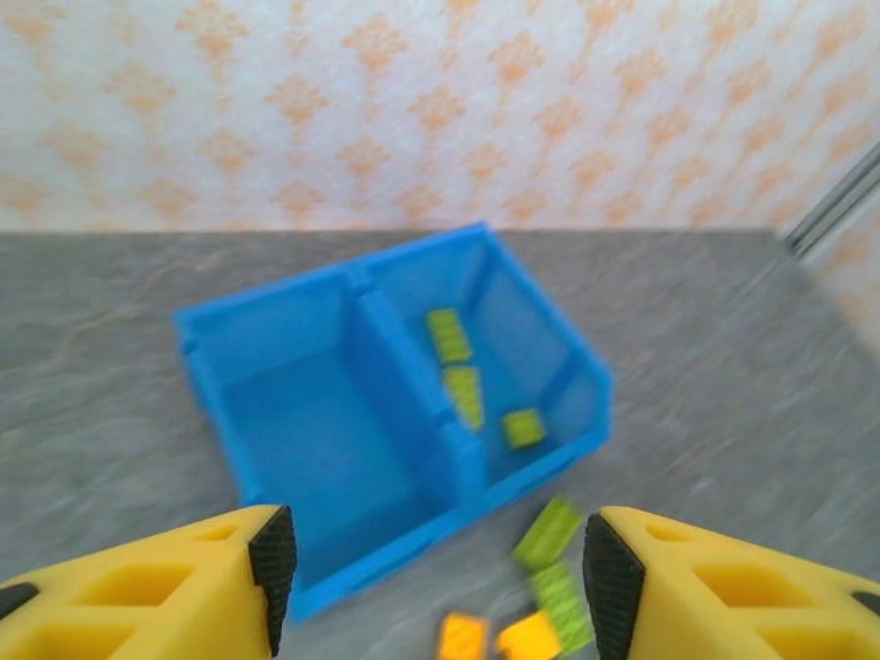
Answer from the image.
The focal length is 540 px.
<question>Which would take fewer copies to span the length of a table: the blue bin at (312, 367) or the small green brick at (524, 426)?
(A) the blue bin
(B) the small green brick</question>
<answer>(A) the blue bin</answer>
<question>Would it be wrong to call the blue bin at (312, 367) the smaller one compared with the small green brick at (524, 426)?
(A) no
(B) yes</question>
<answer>(B) yes</answer>
